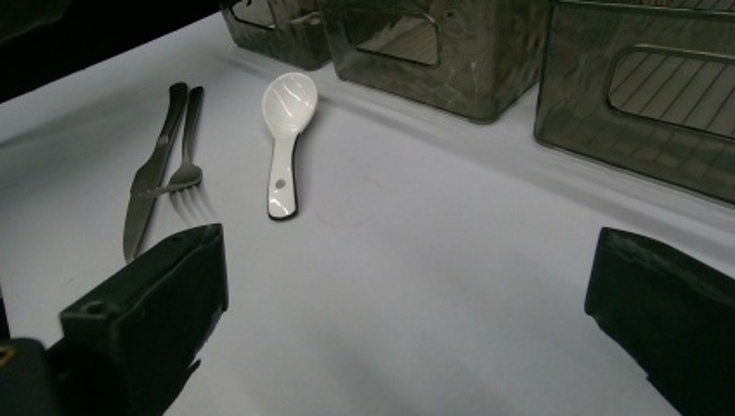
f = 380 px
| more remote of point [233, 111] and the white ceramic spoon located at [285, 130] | point [233, 111] |
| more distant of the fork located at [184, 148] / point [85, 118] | point [85, 118] |
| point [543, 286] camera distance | 6 inches |
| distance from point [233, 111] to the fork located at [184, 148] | 2 inches |
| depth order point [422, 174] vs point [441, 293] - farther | point [422, 174] |
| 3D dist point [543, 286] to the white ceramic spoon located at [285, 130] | 7 inches |
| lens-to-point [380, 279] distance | 7 inches |
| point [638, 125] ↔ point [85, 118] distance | 18 inches |
